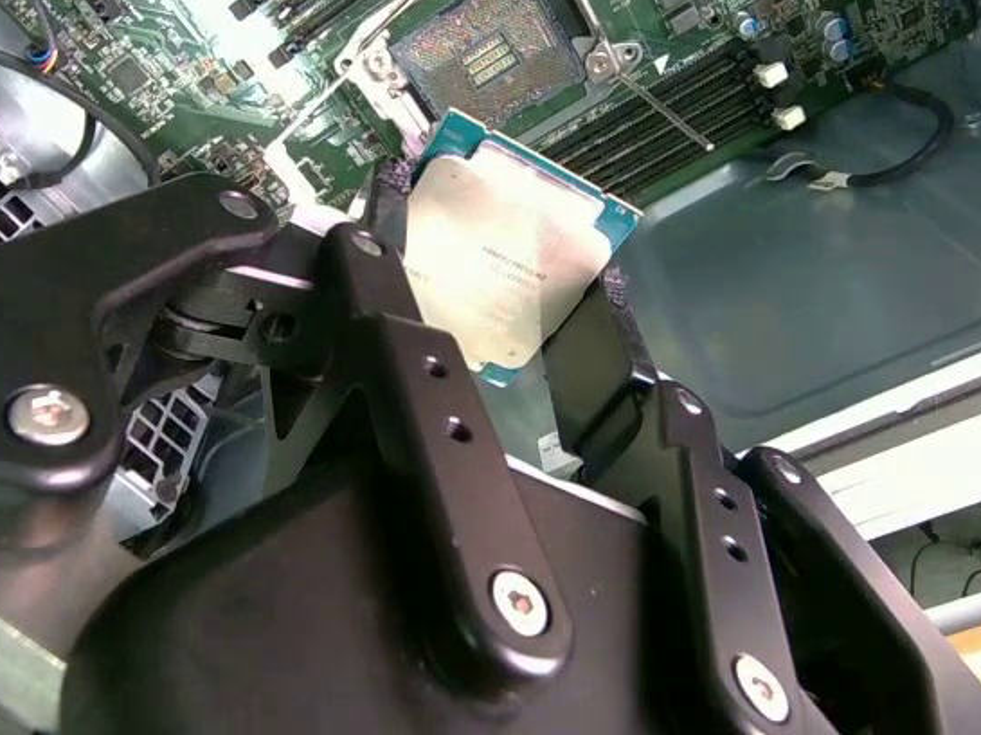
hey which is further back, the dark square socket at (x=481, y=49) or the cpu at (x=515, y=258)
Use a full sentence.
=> Comparing the cpu at (x=515, y=258) and the dark square socket at (x=481, y=49), the more distant object is the dark square socket.
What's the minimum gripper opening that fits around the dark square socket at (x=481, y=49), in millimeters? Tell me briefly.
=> The dark square socket at (x=481, y=49) measures 58 millimeters across.
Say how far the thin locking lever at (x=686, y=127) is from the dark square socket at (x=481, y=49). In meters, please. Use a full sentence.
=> The distance from the thin locking lever at (x=686, y=127) to the dark square socket at (x=481, y=49) is 0.089 meters.
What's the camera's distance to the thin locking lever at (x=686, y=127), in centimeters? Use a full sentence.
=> In this image, the depth of the thin locking lever at (x=686, y=127) is roughly 28.7 centimeters.
